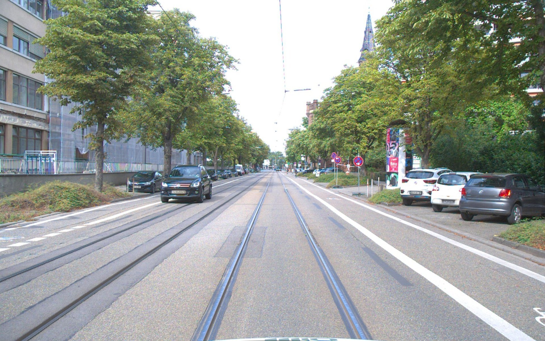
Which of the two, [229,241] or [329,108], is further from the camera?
[329,108]

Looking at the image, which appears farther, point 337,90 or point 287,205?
point 337,90

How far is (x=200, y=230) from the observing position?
11360mm

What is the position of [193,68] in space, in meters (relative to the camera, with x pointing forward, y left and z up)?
(34.93, 6.40, 7.22)

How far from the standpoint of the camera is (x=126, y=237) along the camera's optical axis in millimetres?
10080

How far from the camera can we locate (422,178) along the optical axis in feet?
64.6

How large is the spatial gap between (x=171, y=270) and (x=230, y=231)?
14.2ft

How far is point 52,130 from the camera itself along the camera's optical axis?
146 ft

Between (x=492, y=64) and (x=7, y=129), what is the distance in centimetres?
3621

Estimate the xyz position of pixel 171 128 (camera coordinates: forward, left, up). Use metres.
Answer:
(36.89, 8.47, 3.03)

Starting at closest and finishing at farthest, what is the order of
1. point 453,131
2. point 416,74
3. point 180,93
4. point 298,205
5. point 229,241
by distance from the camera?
point 229,241 → point 298,205 → point 416,74 → point 453,131 → point 180,93

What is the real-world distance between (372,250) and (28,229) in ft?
29.1

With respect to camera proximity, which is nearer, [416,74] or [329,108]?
[416,74]

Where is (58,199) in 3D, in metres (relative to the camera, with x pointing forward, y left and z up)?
(17.28, 8.24, -1.12)

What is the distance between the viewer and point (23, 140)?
43.3 meters

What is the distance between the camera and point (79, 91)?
20.2m

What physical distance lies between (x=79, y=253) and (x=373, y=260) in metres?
5.17

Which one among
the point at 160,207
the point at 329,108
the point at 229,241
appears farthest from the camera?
the point at 329,108

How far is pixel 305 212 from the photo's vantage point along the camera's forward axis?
16.6m

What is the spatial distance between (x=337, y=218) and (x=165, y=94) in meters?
21.0

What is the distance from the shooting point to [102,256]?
25.8ft

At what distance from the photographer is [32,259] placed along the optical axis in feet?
25.4

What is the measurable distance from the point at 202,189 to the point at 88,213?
5612 millimetres
